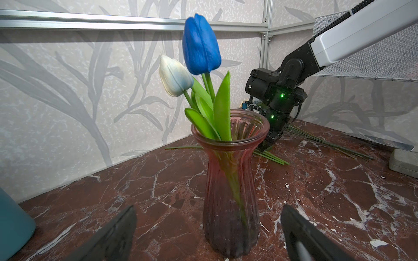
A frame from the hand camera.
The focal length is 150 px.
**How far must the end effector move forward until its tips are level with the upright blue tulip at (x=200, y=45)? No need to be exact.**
~6 cm.

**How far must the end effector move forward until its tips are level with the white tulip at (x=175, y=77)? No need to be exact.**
~11 cm.

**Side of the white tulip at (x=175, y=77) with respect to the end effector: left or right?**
Left.

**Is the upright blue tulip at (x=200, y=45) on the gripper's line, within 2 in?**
Nope.

